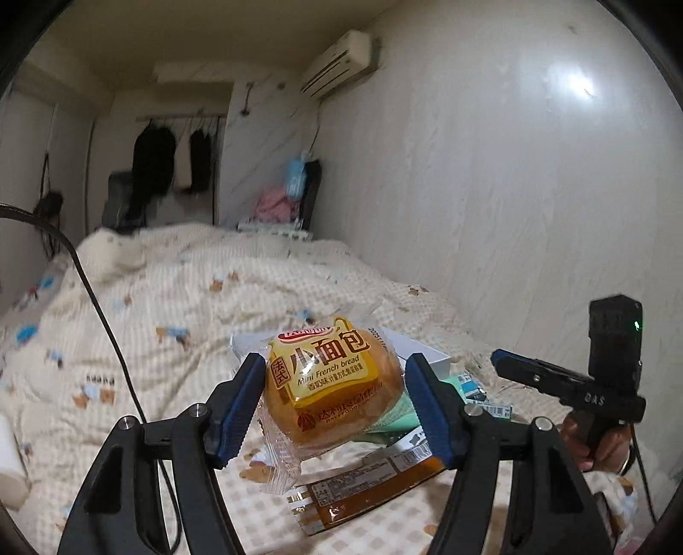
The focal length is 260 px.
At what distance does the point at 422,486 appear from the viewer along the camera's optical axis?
0.133m

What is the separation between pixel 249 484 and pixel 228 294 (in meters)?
0.450

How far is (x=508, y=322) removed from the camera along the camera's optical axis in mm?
609

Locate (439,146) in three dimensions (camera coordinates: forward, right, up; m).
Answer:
(0.771, 0.368, 0.513)

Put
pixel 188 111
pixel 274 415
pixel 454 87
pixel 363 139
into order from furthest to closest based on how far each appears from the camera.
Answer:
pixel 188 111 > pixel 363 139 > pixel 454 87 > pixel 274 415

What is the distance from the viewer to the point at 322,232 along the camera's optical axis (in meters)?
1.729

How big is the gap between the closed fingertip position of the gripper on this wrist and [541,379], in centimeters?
16.9

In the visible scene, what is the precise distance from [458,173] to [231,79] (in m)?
2.030

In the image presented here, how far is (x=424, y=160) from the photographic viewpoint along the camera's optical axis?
84.8cm

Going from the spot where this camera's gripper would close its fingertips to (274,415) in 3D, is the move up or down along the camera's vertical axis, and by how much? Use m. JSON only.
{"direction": "down", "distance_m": 0.018}

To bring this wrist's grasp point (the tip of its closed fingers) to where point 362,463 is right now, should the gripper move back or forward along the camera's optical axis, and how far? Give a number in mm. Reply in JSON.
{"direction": "forward", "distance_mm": 46}

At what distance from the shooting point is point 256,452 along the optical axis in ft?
0.634

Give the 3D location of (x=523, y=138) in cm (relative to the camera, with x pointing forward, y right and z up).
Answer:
(48.3, 51.4, 41.9)

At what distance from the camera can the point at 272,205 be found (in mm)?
1611

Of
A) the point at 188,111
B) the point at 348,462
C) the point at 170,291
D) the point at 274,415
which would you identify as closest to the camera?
the point at 274,415

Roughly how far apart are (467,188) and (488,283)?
0.301 m

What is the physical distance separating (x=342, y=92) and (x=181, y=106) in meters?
1.670

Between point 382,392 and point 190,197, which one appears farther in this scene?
point 190,197

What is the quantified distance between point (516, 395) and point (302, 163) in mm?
1715

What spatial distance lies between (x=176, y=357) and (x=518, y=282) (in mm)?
803

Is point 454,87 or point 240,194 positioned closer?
point 454,87

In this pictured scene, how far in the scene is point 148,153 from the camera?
5.282 ft

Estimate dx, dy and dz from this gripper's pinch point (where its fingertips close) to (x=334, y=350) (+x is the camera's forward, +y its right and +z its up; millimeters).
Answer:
(-22, 0, 10)

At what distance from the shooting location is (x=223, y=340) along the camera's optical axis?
0.436 metres

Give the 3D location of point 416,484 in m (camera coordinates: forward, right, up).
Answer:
(0.139, 0.056, -0.133)

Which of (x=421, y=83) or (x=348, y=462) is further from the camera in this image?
(x=421, y=83)

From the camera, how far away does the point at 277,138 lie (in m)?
1.925
